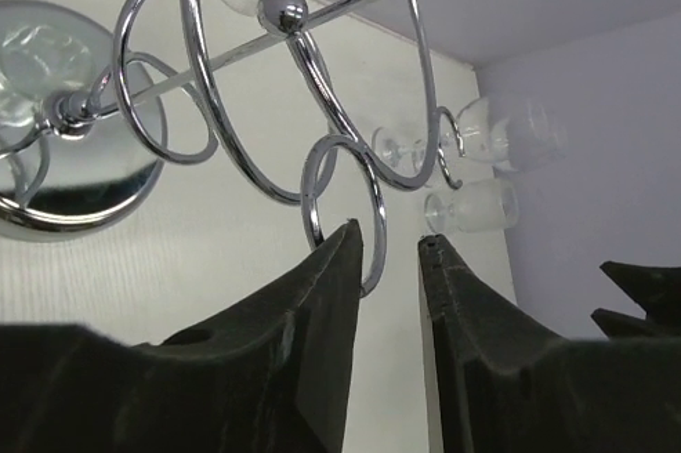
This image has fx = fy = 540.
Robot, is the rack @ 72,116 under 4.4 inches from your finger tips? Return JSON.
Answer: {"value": false}
